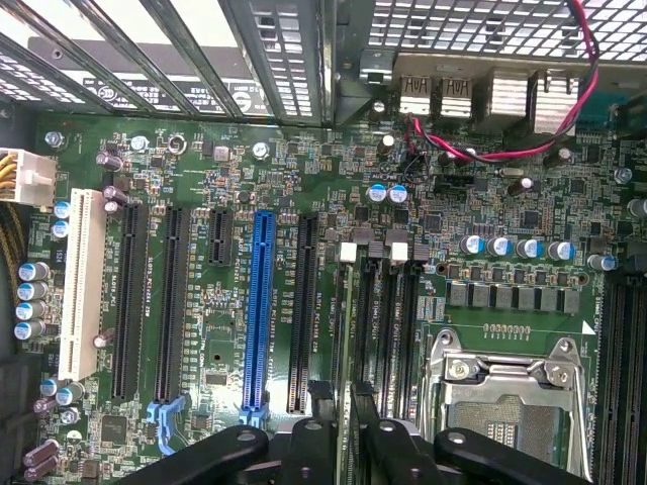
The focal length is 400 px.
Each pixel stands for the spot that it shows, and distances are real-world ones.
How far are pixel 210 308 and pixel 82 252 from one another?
0.06 metres

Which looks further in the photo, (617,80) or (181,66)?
(617,80)

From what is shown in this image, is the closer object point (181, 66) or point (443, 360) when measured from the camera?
point (181, 66)

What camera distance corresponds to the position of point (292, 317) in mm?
186

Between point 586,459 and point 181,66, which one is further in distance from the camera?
point 586,459

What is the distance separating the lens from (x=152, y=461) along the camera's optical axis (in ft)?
0.62

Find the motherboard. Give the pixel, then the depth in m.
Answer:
[506, 201], 0.187 m

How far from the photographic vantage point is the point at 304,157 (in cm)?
18.9

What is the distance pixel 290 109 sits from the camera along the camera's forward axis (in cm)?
17.0

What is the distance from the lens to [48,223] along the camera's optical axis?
7.45 inches

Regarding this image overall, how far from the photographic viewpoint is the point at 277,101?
0.16 meters

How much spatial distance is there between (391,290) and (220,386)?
0.09 m

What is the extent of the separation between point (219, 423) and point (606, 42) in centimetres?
22.0

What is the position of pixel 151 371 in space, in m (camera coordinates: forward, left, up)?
(0.187, 0.081, -0.059)

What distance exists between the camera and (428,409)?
184 mm

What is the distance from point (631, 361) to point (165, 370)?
216mm

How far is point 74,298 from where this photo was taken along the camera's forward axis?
0.18 meters

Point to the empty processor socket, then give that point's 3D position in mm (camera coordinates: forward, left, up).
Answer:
(511, 403), at (183, -87, -73)

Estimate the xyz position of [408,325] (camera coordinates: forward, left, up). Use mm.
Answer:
(185, -40, -37)
